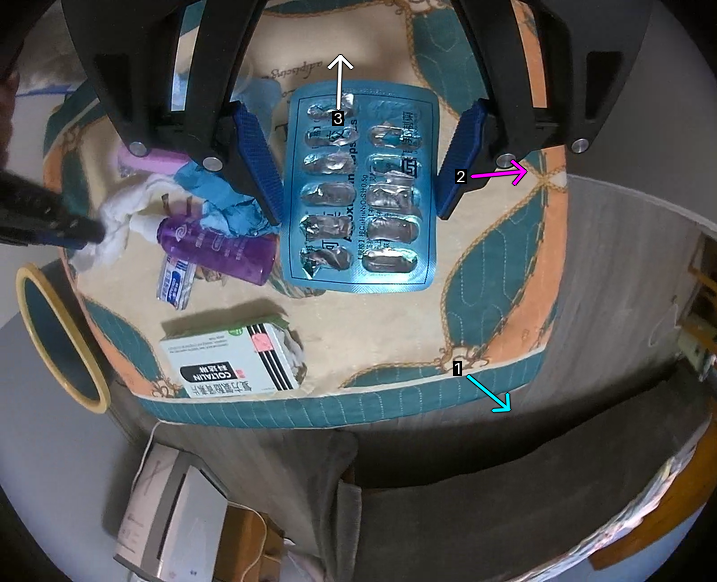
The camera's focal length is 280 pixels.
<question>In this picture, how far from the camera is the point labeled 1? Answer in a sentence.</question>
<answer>The camera is separated from the point labeled 1 by 62.3cm.</answer>
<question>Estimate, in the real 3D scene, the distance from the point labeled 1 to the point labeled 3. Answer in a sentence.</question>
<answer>The direct distance between the point labeled 1 and the point labeled 3 works out to 81.3cm.</answer>
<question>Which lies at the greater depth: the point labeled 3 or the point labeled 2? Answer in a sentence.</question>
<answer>Of the pair the point labeled 3 and the point labeled 2, the one farther out is the point labeled 2.</answer>
